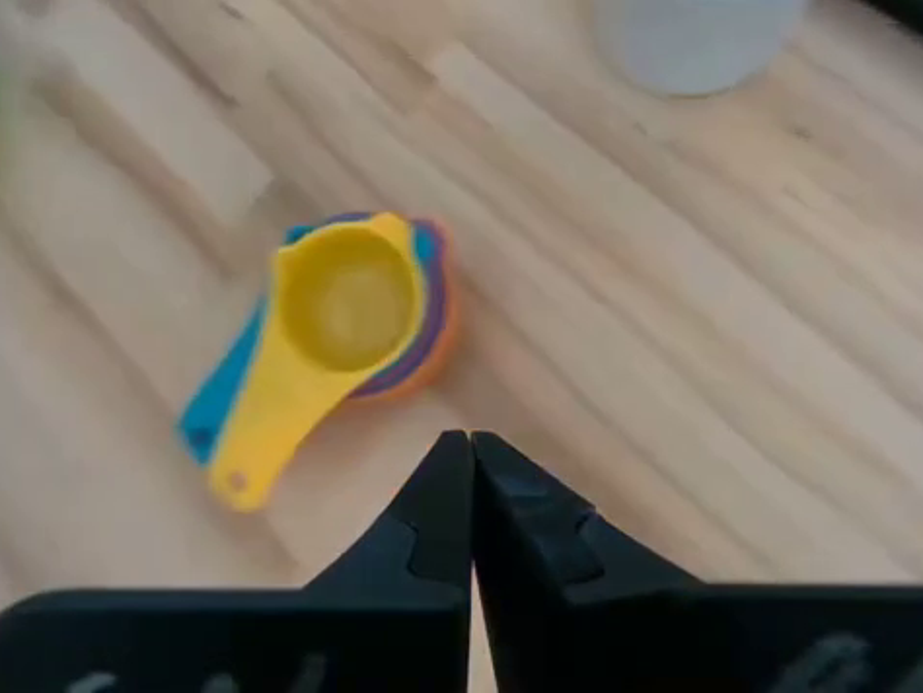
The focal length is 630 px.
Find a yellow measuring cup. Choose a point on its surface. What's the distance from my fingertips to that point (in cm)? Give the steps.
Where the fingertips would meet: at (475, 454), depth ≈ 10.9 cm
Yellow measuring cup: at (347, 296), depth ≈ 27.5 cm
Ahead = object depth − fingertip depth = 27.5 − 10.9 = 16.6 cm
Right of the fingertips ≈ -3.9 cm
Down from the fingertips ≈ -4.0 cm
Total distance = √(ahead² + right² + down²) = √(16.6² + (-3.9)² + (-4.0)²) = 17.5 cm
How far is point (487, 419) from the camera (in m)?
0.31
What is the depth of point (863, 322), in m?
0.28
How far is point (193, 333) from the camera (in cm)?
35.0
